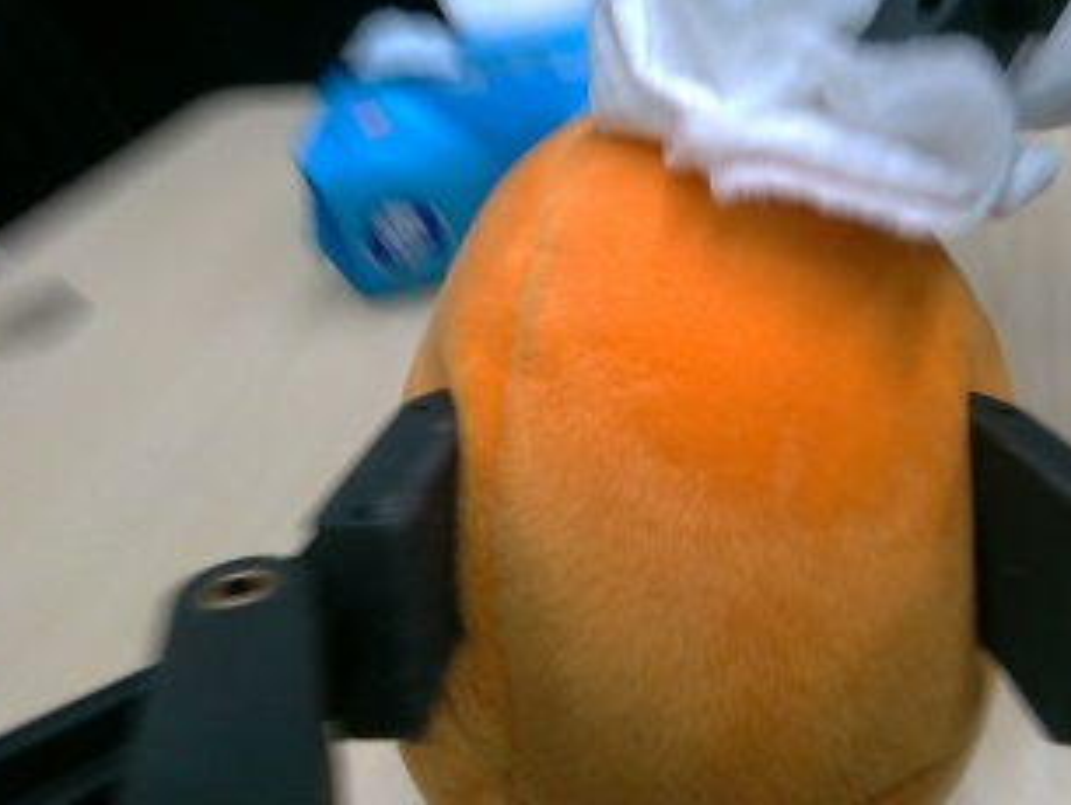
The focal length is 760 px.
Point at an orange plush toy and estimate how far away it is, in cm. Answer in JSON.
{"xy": [712, 355], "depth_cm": 7.7}
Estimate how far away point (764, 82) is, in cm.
8.4
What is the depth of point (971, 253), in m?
0.290
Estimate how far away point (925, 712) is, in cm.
7.8
